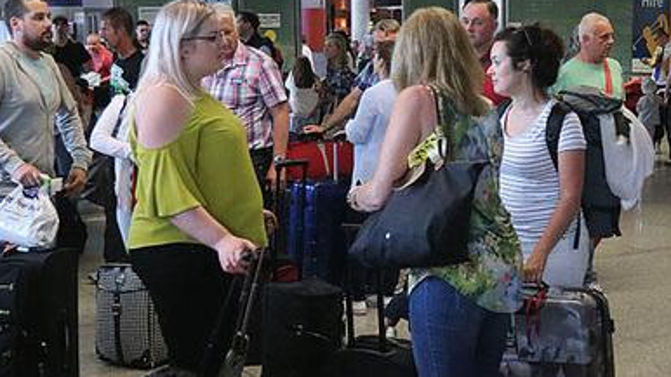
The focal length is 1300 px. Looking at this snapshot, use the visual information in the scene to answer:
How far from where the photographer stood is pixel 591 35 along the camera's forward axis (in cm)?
744

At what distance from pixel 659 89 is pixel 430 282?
12487 mm

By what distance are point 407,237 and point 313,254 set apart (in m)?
2.96

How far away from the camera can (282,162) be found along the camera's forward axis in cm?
601

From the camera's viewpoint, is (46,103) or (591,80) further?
(591,80)

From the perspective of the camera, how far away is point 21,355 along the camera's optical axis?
498cm

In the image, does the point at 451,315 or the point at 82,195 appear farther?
the point at 82,195

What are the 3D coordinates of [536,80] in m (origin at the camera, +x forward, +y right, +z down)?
(4.22, 0.65, -0.35)

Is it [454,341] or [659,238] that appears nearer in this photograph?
[454,341]

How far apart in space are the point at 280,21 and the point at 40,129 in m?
11.7

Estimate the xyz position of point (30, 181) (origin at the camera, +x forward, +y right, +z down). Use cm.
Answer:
(563, -128, -3)

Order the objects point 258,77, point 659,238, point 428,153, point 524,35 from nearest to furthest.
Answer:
point 428,153
point 524,35
point 258,77
point 659,238

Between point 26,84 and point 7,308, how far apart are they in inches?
58.9

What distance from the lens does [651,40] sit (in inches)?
699

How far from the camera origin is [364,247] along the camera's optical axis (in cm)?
355

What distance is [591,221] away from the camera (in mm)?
4424

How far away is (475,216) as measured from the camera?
140 inches

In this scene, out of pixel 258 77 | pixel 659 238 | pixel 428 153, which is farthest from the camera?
pixel 659 238

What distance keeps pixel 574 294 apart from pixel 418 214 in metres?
0.85

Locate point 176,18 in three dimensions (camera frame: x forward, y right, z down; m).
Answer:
(3.82, -0.45, -0.49)

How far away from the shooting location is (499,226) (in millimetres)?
3602

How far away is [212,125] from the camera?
3.81m

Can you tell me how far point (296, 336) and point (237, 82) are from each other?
72.1 inches
